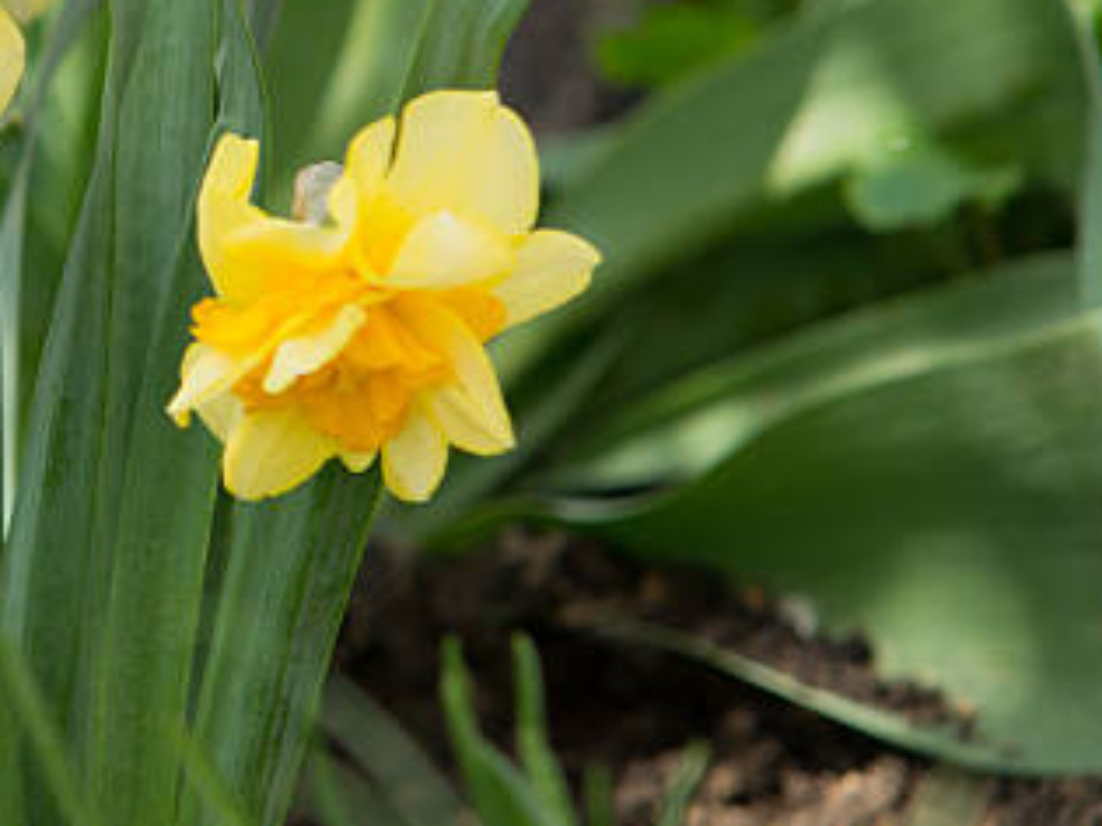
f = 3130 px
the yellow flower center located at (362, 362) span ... 4.3 cm.
